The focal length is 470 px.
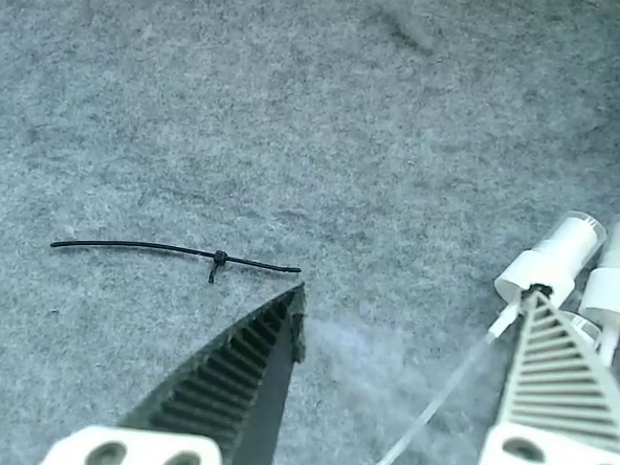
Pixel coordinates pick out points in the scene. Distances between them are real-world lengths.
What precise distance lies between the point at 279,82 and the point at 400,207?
0.277 ft

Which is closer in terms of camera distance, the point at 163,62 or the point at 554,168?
the point at 554,168

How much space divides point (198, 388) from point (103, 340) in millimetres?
123

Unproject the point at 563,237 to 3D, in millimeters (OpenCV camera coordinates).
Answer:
(95, 2, 176)

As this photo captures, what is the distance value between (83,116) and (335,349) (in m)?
0.16

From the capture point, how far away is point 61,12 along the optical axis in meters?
0.25

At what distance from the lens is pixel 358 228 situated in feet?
0.66

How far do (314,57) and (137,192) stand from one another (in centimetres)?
10.4

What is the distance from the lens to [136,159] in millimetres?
220

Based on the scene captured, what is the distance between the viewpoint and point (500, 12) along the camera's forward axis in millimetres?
226

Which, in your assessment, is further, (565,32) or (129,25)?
(129,25)

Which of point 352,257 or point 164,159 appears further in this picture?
point 164,159

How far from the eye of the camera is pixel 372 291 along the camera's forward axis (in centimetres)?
19.2

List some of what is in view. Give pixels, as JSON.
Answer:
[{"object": "black zip tie", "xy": [220, 258]}]

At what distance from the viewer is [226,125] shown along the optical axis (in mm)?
221

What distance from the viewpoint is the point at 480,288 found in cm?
18.8

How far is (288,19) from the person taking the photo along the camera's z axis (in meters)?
0.23

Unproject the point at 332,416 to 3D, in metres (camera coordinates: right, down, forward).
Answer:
(0.009, 0.070, 0.179)
